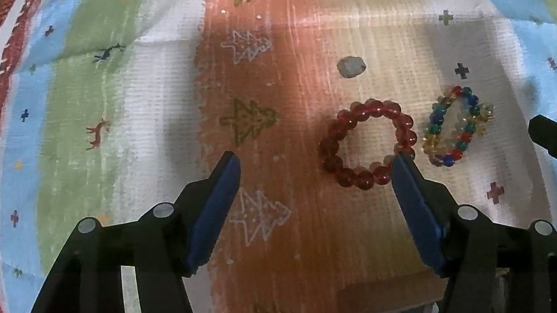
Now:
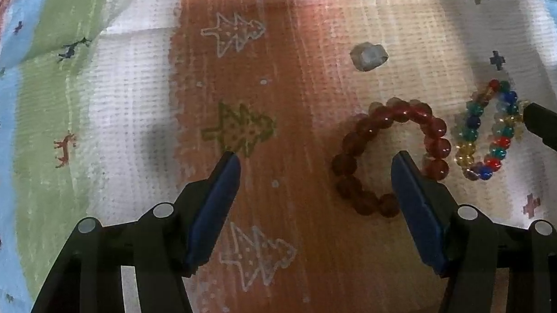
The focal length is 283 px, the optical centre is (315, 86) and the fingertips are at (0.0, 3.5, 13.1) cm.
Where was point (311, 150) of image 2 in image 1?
[304, 135]
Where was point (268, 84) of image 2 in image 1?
[272, 86]
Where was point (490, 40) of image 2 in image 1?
[455, 54]
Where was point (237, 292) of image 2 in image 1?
[241, 247]
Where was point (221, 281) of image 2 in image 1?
[228, 237]
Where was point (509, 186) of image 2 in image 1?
[472, 173]
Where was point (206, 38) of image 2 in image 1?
[225, 49]
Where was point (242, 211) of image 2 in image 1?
[249, 179]
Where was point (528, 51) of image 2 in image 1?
[491, 63]
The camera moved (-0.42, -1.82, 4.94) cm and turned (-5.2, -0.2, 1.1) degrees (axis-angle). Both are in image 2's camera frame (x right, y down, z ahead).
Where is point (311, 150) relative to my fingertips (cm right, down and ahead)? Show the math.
Same point in image 1: (304, 135)
Lens distortion: small
Corrected for the turn = (304, 135) rotated by (5.2, 0.2, -1.1) degrees = (306, 109)
Disparity in y = 109 - 150 = -41 px
Pixels from centre = 109 - 86 = 23 px
Depth = (focal length * move down - pixels from centre * move ahead) / disparity = (283 * (-1.82) - 23 * 4.94) / (-41) = (-515.06 - 113.62) / (-41) = -628.68 / (-41) = 15.3 cm
Right of the camera = (x - centre x) * depth / focal length = (311 - 315) * 15.3 / 283 = -0.2 cm
Down from the camera = (y - centre y) * depth / focal length = (150 - 86) * 15.3 / 283 = 3.5 cm
From the fingertips = (right, down, depth) - fingertips = (-0.2, 3.5, 15.3) - (0.0, 3.5, 13.1) = (-0.2, 0.0, 2.2) cm
Between the fingers? no
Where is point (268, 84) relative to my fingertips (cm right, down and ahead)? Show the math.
Same point in image 1: (272, 86)
Lens distortion: small
Corrected for the turn = (272, 86) rotated by (5.2, 0.2, -1.1) degrees = (273, 61)
Disparity in y = 61 - 84 = -23 px
Pixels from centre = 61 - 86 = -25 px
Depth = (focal length * move down - pixels from centre * move ahead) / disparity = (283 * (-1.82) - (-25) * 4.94) / (-23) = (-515.06 - (-123.5)) / (-23) = -391.56 / (-23) = 17.0 cm
Right of the camera = (x - centre x) * depth / focal length = (268 - 315) * 17.0 / 283 = -2.8 cm
Down from the camera = (y - centre y) * depth / focal length = (84 - 86) * 17.0 / 283 = -0.1 cm
From the fingertips = (right, down, depth) - fingertips = (-2.8, -0.1, 17.0) - (0.0, 3.5, 13.1) = (-2.8, -3.6, 3.9) cm
Between the fingers? no
